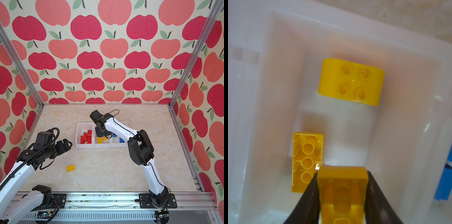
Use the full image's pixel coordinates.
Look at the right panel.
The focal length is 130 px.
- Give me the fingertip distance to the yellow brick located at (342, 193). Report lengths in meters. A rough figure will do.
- 0.02 m.
